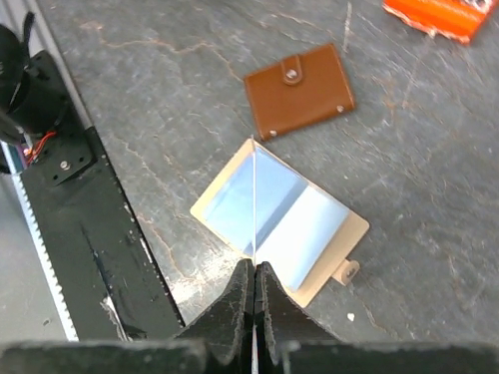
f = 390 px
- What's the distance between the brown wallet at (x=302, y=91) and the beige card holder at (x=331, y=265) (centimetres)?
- Roughly 18.3 cm
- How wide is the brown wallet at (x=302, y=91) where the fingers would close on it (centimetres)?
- Roughly 10.3 cm
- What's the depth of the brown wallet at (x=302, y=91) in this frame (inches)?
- Roughly 16.1 in
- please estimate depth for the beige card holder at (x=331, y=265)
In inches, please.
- Roughly 14.7 in
